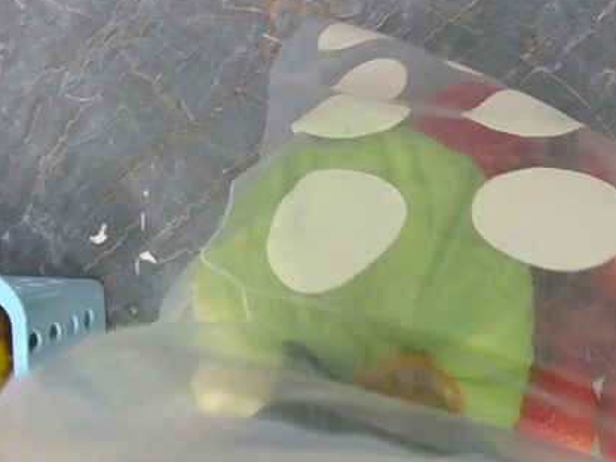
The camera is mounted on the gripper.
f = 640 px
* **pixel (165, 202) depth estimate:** 31 cm
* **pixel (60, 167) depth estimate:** 32 cm
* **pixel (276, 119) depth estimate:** 30 cm
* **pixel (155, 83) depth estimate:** 31 cm
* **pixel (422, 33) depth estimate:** 29 cm
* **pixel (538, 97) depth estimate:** 28 cm
